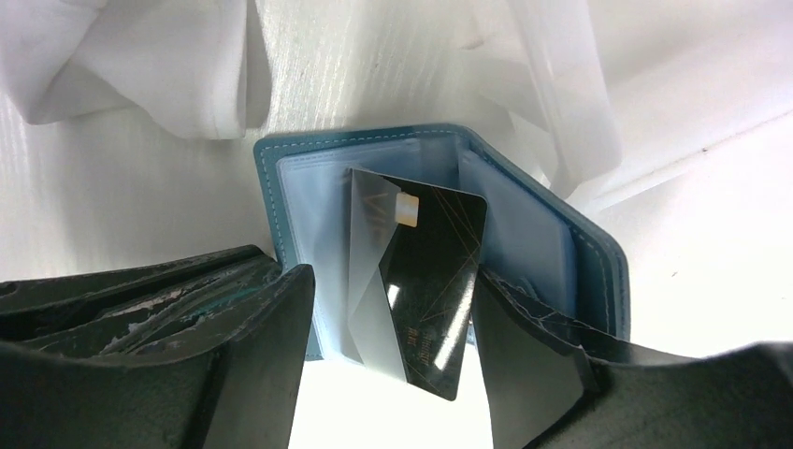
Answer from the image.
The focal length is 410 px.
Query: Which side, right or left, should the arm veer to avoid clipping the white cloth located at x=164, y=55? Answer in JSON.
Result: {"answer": "right"}
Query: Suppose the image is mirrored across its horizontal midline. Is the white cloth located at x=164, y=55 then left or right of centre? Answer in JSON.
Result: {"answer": "left"}
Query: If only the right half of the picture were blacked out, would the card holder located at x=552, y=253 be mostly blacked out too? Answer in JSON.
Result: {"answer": "yes"}
